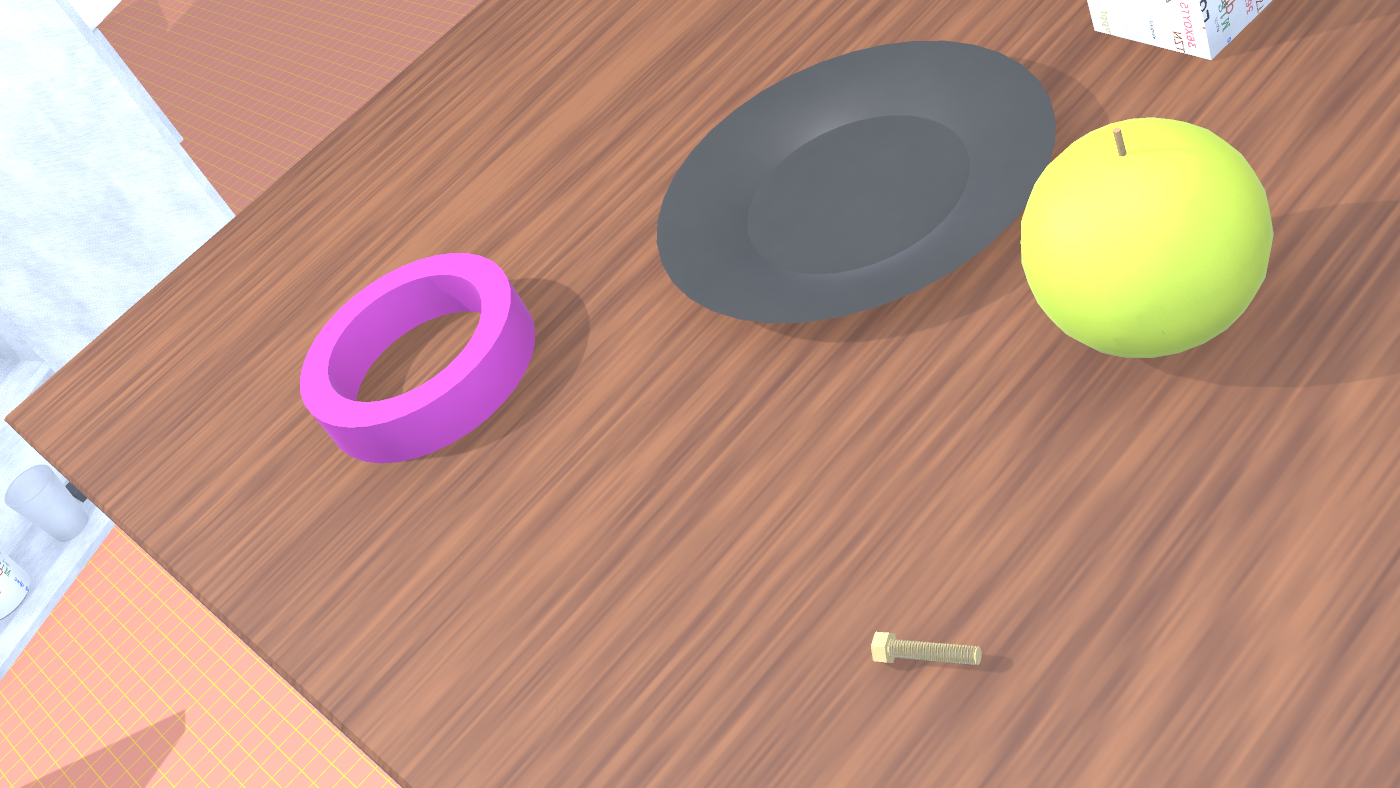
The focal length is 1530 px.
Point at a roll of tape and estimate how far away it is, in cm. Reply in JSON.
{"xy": [439, 398], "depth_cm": 63.4}
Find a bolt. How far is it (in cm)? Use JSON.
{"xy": [921, 650], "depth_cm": 48.1}
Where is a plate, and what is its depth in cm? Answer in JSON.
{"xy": [855, 181], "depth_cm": 65.8}
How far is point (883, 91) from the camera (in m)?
0.685
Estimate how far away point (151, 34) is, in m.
3.376
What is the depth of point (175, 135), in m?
1.759
